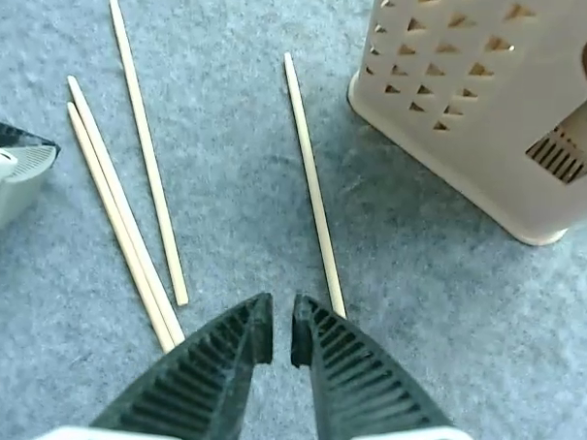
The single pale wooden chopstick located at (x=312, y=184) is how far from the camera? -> Around 23.6cm.
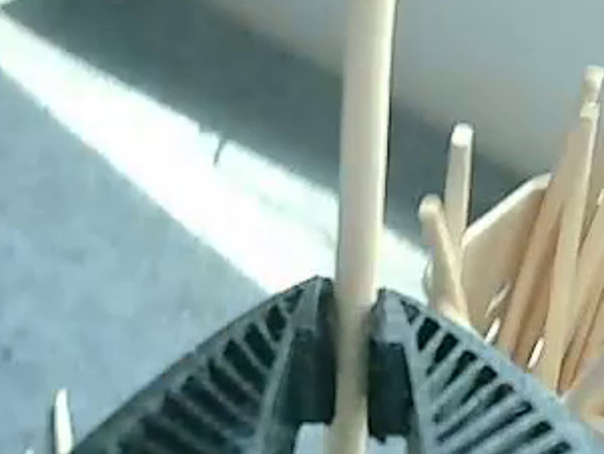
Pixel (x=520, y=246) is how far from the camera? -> Around 26.7cm.
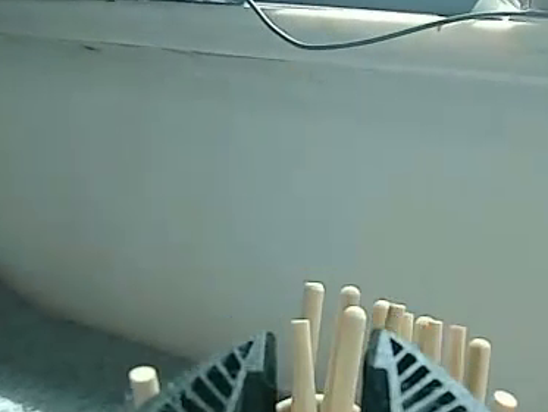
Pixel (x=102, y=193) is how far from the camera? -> Around 55.6cm.
